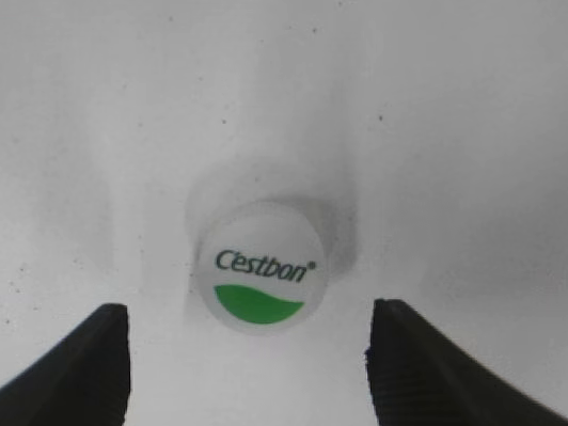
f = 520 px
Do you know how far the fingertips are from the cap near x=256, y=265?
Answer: It's 20 millimetres.
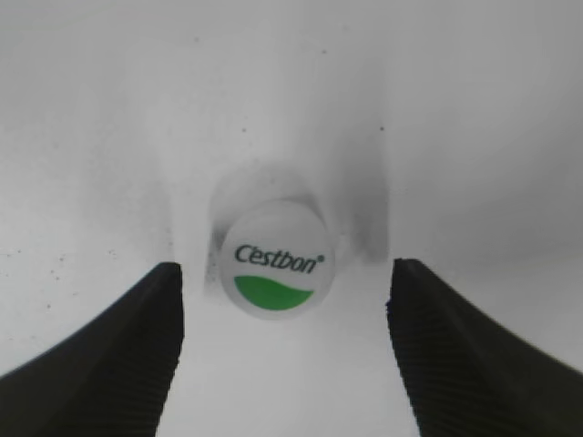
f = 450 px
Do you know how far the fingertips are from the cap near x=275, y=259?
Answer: It's 17 millimetres.
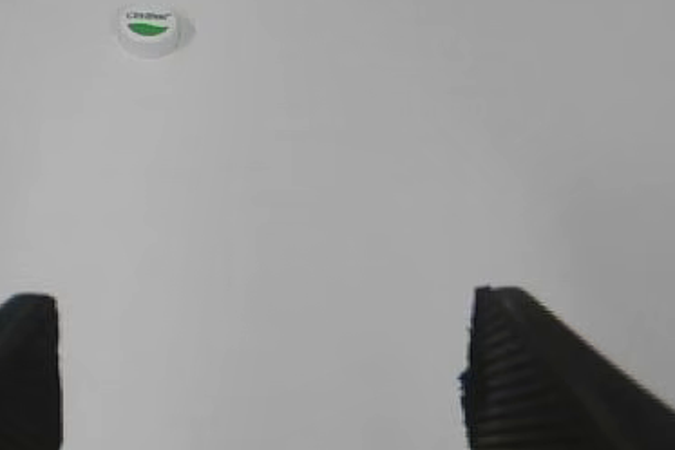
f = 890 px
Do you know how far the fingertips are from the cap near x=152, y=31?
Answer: It's 365 millimetres.
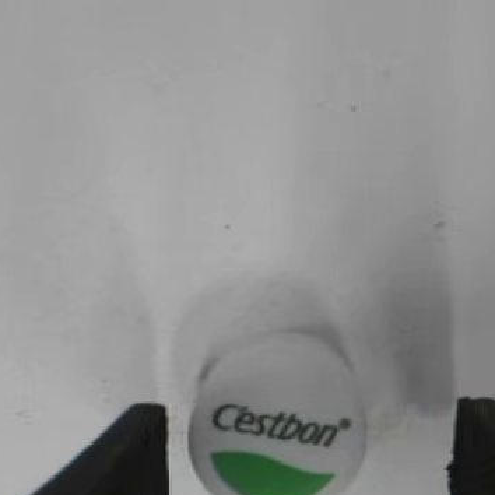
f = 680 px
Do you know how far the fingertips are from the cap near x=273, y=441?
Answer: It's 15 millimetres.
